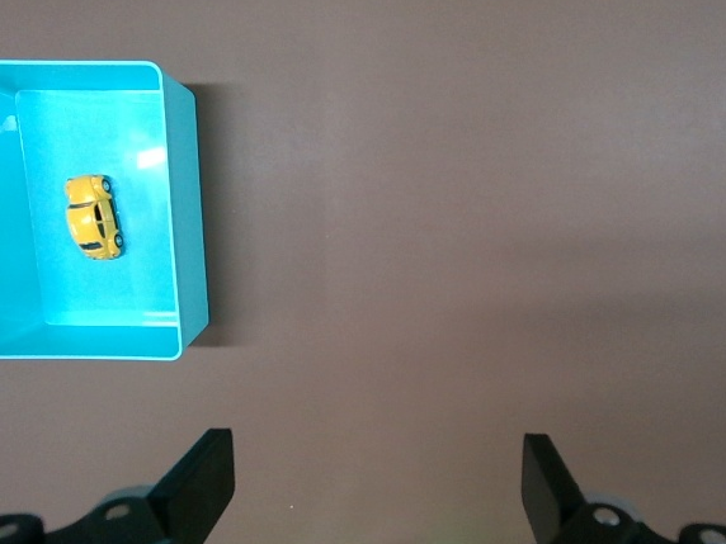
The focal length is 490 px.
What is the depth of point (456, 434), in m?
0.678
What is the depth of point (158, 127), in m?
0.609
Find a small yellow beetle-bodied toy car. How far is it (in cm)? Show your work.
Location: (92, 212)
Endpoints: (83, 177), (101, 259)
Span in pixels = √((101 − 83)² + (259 − 177)²) = 84 px
True span ≈ 10.3 cm
Depth = focal length × true span / span in pixels = 490 × 10.3 / 84 = 60.1 cm
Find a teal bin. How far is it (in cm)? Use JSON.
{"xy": [117, 121], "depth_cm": 60.8}
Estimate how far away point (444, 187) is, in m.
0.621
